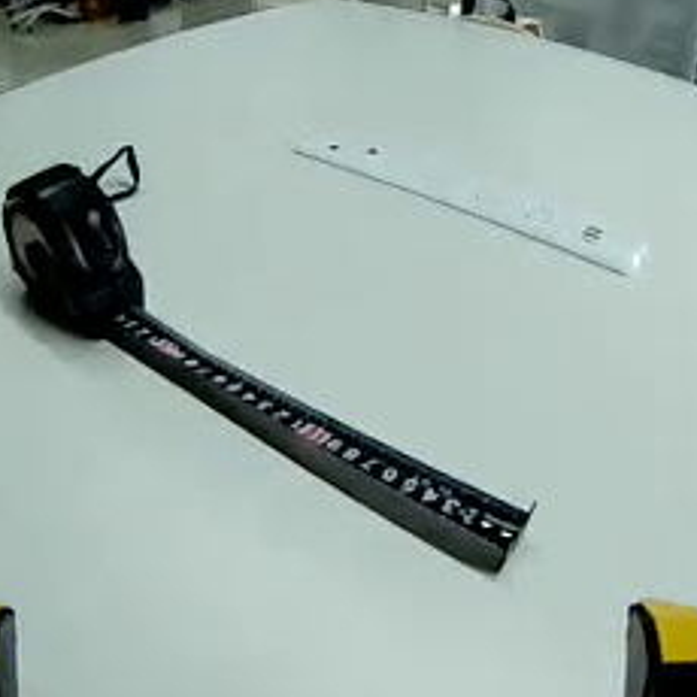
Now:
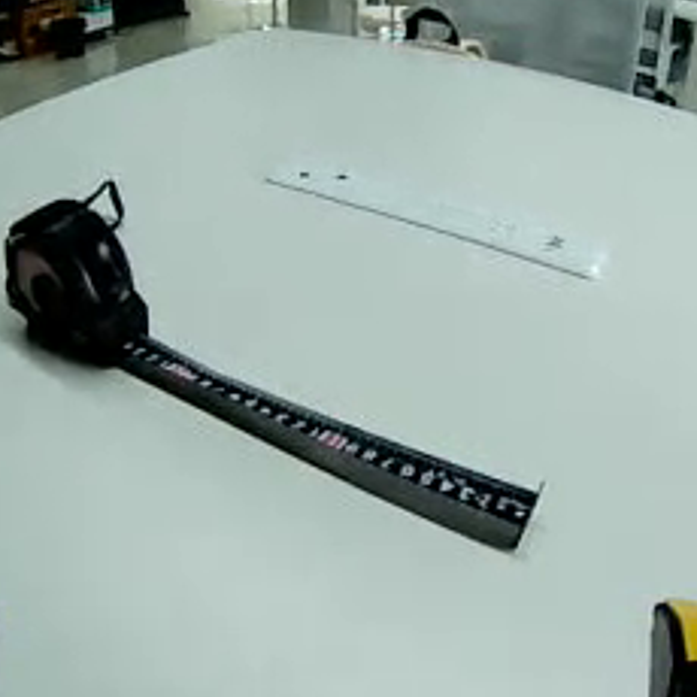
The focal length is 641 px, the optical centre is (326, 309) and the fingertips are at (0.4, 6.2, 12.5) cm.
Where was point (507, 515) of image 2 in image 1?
[492, 534]
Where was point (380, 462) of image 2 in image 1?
[362, 462]
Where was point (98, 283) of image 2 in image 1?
[88, 251]
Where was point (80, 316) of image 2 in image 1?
[71, 285]
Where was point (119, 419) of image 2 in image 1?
[106, 395]
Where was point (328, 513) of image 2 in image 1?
[309, 514]
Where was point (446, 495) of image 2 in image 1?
[428, 506]
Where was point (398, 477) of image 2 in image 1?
[380, 481]
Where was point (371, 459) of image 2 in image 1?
[352, 458]
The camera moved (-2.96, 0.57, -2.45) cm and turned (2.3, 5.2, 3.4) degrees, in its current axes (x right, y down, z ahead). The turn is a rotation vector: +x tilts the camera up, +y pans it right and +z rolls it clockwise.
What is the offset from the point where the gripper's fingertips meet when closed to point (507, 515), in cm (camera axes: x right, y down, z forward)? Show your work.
In image 1: (492, 534)
Lens distortion: large, but it mostly cancels out here
With the camera's turn undone = (492, 534) rotated by (-2.3, -5.2, -3.4) degrees = (447, 550)
Shift in x = 447 - 507 = -60 px
Pixels from centre = 447 - 326 = 121 px
Depth = (focal length * move right - pixels from centre * move ahead) / shift = (641 * (-2.96) - 121 * (-2.45)) / (-60) = (-1897.36 - (-296.45)) / (-60) = -1600.91 / (-60) = 26.7 cm
Right of the camera: about 8.1 cm
Down from the camera: about 9.1 cm
Offset = (right, down, depth) - fingertips = (8.1, 9.1, 26.7) - (0.4, 6.2, 12.5) = (7.7, 2.9, 14.2) cm
Between the fingers? no
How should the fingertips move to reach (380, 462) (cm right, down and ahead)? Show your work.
In image 1: (362, 462)
Lens distortion: small
With the camera's turn undone = (362, 462) rotated by (-2.3, -5.2, -3.4) degrees = (314, 488)
Shift in x = 314 - 380 = -66 px
Pixels from centre = 314 - 326 = -12 px
Depth = (focal length * move right - pixels from centre * move ahead) / shift = (641 * (-2.96) - (-12) * (-2.45)) / (-66) = (-1897.36 - 29.4) / (-66) = -1926.76 / (-66) = 29.2 cm
Right of the camera = (x - centre x) * depth / focal length = (380 - 326) * 29.2 / 641 = 2.5 cm
Down from the camera = (y - centre y) * depth / focal length = (462 - 309) * 29.2 / 641 = 7.0 cm
Offset = (right, down, depth) - fingertips = (2.5, 7.0, 29.2) - (0.4, 6.2, 12.5) = (2.1, 0.8, 16.7) cm
Between the fingers? no
